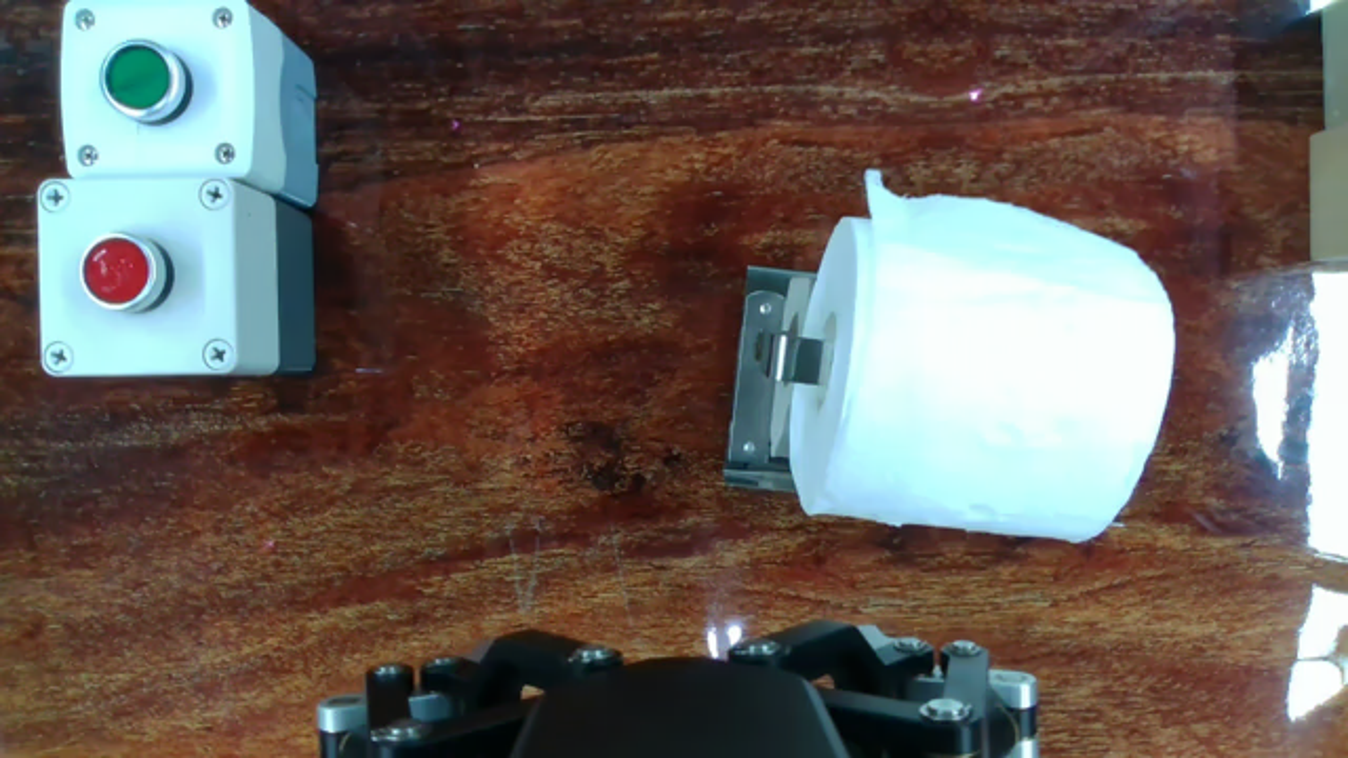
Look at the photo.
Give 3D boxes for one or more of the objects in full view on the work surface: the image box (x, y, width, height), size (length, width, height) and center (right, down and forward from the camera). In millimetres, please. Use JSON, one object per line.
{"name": "white push button box", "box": [38, 177, 278, 200], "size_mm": [76, 73, 97], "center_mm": [-199, -38, 397]}

